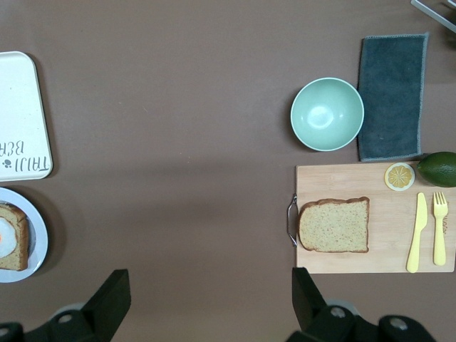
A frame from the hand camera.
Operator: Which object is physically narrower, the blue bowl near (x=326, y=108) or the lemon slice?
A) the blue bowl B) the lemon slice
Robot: B
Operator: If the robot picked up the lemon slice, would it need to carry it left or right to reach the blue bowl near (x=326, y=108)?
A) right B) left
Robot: B
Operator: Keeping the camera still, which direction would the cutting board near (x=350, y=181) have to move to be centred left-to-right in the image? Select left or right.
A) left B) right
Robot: A
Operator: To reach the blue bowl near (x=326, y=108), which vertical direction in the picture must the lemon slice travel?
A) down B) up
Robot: B
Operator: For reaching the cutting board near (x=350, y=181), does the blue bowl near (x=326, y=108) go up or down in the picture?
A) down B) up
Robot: A
